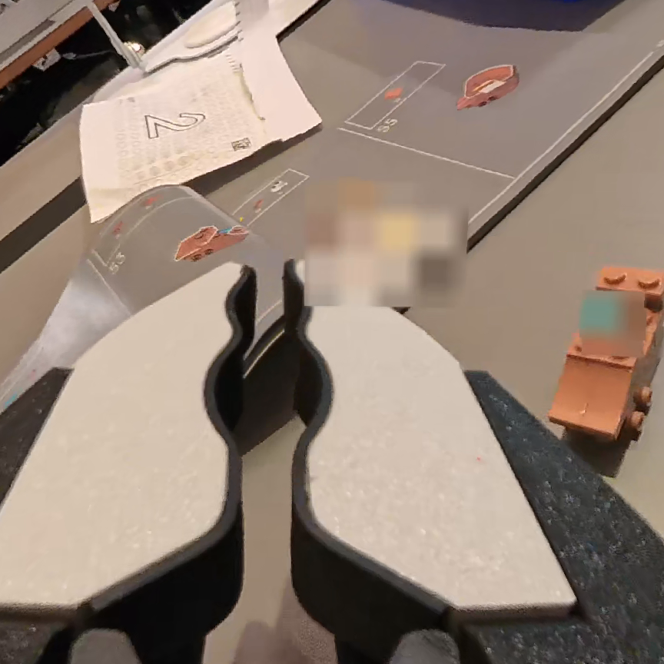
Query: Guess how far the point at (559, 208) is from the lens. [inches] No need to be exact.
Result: 9 in
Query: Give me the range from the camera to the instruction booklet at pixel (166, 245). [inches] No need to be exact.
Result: 10 in
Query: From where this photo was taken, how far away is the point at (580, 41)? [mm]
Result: 291 mm
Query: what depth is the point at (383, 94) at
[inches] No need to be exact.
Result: 13 in
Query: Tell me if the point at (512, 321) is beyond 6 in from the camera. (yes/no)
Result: yes
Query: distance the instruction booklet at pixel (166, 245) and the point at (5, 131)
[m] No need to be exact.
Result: 1.95 m
